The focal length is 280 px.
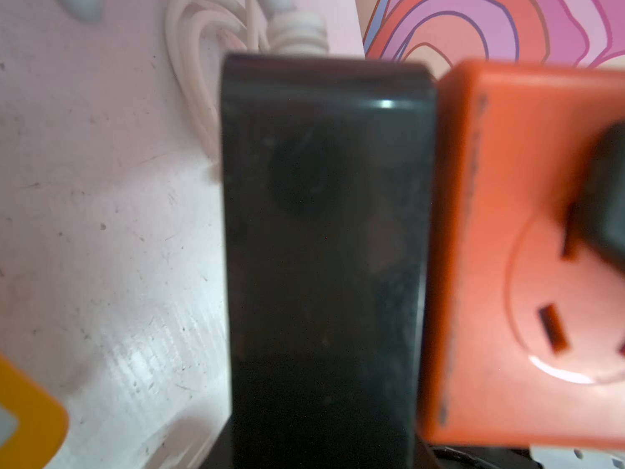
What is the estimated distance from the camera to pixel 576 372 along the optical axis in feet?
0.17

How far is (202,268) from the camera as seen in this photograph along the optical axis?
160 mm

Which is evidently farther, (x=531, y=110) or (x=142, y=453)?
(x=142, y=453)

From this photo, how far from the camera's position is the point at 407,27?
0.42 m

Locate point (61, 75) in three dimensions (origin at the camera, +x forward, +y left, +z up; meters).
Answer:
(0.110, 0.099, 0.059)

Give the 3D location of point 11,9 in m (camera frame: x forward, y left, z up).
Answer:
(0.099, 0.108, 0.076)

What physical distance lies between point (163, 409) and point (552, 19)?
1.763ft

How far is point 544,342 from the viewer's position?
0.169 feet

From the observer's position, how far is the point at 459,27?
1.265 feet

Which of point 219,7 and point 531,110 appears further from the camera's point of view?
point 219,7

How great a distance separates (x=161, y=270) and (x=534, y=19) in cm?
49.7

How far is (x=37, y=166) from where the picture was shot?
104 millimetres

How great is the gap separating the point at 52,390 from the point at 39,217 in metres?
0.06

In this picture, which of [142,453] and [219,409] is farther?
[219,409]

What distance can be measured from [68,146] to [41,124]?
0.033ft

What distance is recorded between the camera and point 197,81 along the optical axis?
5.92 inches

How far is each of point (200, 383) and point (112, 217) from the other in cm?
9.3

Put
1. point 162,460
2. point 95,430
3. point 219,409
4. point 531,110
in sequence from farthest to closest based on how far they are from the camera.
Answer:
1. point 219,409
2. point 162,460
3. point 95,430
4. point 531,110

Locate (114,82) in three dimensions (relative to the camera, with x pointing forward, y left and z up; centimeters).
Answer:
(12.5, 8.9, 6.4)

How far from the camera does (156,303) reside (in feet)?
0.45

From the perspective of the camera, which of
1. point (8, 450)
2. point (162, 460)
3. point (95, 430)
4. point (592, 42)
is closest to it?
point (8, 450)

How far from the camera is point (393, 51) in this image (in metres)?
0.44

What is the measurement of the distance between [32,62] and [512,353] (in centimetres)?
17.0
